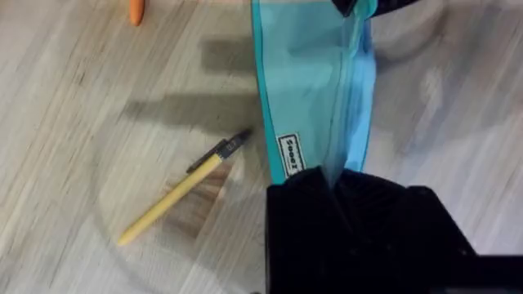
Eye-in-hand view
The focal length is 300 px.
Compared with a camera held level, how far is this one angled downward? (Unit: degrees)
84
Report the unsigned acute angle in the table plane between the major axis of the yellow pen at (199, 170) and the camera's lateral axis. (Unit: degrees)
41
